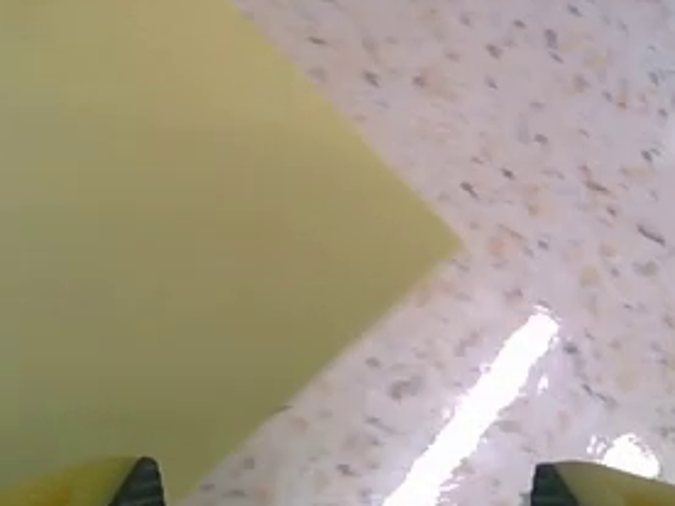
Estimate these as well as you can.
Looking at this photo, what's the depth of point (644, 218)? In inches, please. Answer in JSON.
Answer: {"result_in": 7.0}
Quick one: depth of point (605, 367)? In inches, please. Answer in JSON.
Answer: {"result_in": 6.7}
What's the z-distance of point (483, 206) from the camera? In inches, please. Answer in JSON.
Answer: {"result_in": 6.5}
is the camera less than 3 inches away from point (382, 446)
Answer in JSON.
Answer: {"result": false}
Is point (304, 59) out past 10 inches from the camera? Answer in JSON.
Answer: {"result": false}
